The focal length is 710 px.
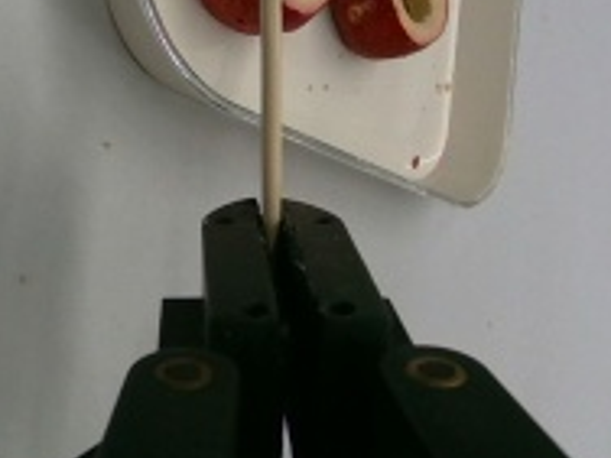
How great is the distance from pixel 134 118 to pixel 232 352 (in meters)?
0.079

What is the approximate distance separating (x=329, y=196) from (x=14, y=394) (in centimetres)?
9.9

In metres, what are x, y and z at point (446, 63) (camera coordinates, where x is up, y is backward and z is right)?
(0.053, -0.232, 0.044)

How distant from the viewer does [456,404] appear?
64 mm

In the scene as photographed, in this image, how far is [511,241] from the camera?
0.917ft

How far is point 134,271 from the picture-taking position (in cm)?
13.9

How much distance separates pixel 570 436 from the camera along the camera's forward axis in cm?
33.2

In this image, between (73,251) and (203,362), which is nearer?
(203,362)

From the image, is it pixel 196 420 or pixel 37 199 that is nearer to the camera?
pixel 196 420

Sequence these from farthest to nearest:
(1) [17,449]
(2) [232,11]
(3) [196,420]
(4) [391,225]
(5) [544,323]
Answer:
(5) [544,323] > (4) [391,225] > (2) [232,11] > (1) [17,449] > (3) [196,420]

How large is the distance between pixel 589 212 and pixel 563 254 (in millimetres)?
38

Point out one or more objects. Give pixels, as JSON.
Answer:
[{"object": "skewer", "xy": [268, 69]}]

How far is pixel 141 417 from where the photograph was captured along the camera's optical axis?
5.9 centimetres

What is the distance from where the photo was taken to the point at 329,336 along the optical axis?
0.241 feet

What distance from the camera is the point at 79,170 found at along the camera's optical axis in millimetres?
127

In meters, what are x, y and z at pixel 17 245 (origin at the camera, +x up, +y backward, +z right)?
(-0.003, -0.117, -0.050)

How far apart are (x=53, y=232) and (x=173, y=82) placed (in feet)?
0.122

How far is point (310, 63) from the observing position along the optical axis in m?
0.176
